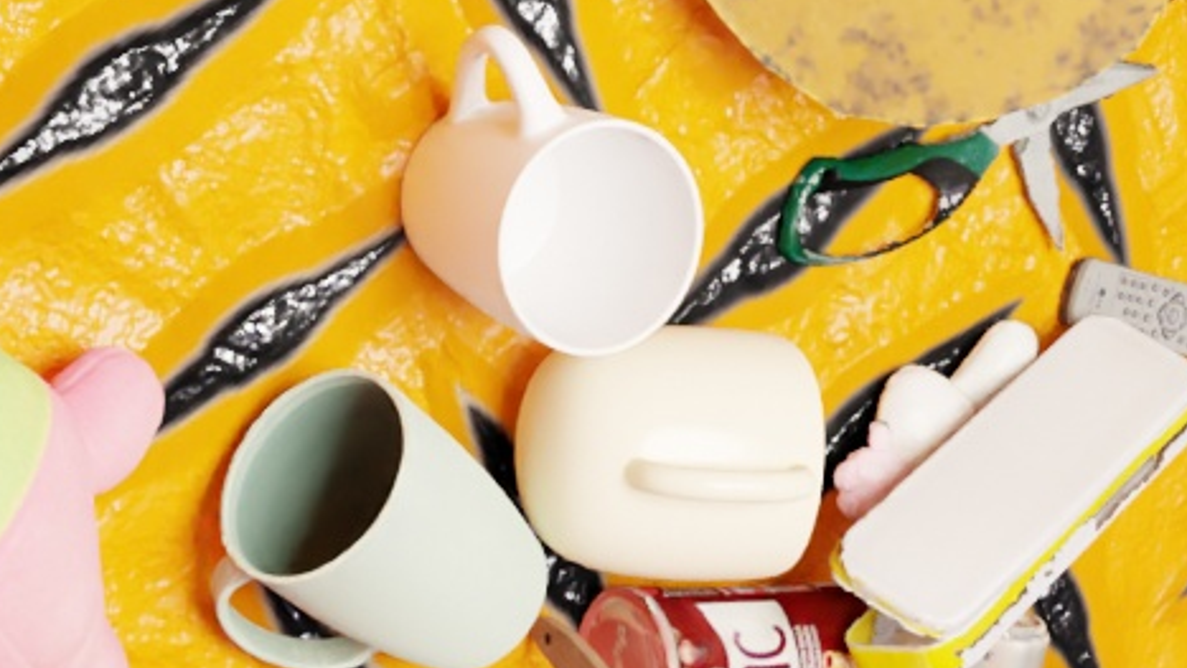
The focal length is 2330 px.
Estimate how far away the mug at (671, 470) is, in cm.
87.3
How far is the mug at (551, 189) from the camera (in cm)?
81.7
